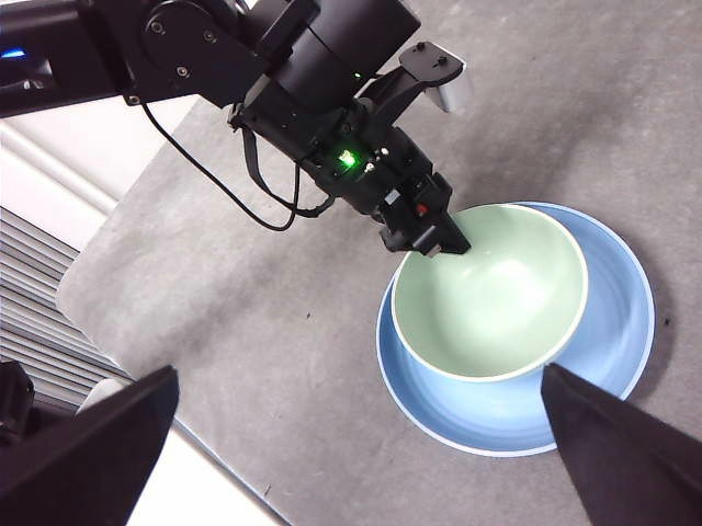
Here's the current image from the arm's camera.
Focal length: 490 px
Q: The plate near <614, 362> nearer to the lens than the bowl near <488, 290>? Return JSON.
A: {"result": true}
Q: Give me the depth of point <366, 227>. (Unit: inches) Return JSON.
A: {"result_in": 19.8}
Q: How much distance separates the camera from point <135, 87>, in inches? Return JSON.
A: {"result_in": 10.8}
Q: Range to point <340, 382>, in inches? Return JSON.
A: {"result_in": 16.9}
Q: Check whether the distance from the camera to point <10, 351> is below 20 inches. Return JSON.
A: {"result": false}
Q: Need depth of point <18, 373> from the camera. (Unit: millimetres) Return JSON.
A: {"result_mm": 489}
